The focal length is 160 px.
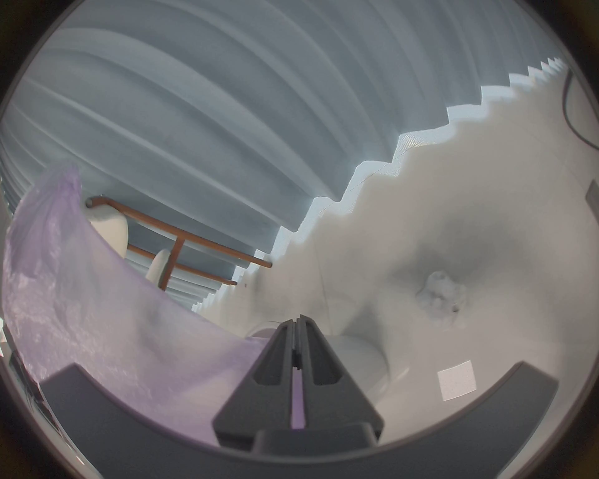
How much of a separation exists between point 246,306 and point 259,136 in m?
0.689

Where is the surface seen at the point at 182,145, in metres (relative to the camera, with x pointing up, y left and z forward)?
(0.253, 0.310, 0.338)

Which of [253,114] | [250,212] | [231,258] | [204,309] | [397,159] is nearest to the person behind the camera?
[253,114]

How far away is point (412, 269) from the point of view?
28.8 cm

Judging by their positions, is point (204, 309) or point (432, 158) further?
point (204, 309)

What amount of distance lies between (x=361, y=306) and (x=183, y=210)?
610 mm

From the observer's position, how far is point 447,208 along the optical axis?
10.84 inches

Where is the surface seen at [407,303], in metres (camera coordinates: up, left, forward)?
(-0.124, -0.215, 0.269)

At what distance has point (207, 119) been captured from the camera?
0.329 m

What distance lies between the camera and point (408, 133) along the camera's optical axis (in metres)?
0.362

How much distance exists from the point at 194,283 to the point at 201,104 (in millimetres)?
1006

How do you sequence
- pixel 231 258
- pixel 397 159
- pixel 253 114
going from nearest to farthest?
pixel 253 114, pixel 397 159, pixel 231 258

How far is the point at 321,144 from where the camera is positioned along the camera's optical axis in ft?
1.392

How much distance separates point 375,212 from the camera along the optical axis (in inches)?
16.10

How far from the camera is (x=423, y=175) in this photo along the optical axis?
0.342m

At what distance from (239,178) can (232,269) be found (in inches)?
23.89

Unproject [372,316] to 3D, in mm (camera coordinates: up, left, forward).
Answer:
(-163, -157, 306)

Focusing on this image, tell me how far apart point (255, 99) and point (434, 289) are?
55.4 centimetres

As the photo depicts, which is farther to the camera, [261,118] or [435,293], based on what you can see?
[261,118]

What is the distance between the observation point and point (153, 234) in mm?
587

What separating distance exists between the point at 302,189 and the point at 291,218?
0.115 meters

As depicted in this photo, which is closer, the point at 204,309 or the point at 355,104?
the point at 355,104

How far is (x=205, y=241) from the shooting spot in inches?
21.55
